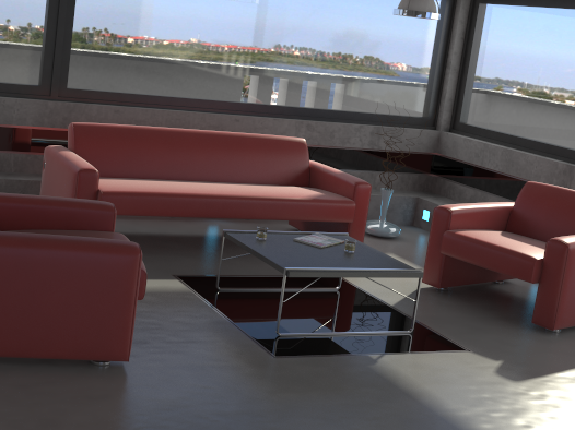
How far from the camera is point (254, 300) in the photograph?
6.74m

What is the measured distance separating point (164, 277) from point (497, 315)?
2.44 metres

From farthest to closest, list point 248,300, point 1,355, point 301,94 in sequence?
point 301,94 → point 248,300 → point 1,355

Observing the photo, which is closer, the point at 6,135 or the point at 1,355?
the point at 1,355

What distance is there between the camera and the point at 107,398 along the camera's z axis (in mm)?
4718

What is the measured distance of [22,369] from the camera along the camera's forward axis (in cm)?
491

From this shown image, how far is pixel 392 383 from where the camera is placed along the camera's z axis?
5555 mm

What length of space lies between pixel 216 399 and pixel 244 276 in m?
2.43

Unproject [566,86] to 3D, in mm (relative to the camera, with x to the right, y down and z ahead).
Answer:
(2563, -1193, 9217)

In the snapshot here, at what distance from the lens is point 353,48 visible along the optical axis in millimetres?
9958

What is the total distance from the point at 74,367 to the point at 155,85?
4.49 metres

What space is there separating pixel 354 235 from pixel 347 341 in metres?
2.26

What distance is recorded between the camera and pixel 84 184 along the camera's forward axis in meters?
7.10

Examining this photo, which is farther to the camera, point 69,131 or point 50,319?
point 69,131

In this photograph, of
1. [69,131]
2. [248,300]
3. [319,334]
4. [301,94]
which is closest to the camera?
[319,334]

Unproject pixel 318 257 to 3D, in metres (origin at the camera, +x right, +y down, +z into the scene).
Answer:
(0.20, 0.27, 6.44)

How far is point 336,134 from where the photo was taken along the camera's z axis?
32.6 feet

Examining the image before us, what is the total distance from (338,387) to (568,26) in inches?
206

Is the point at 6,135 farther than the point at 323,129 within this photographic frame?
No

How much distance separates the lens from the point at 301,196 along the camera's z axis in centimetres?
799

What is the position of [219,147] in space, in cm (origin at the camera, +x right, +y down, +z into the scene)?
(-60, -59, 844)

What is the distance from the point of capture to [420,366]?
5917 millimetres

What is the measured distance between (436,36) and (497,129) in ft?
3.99
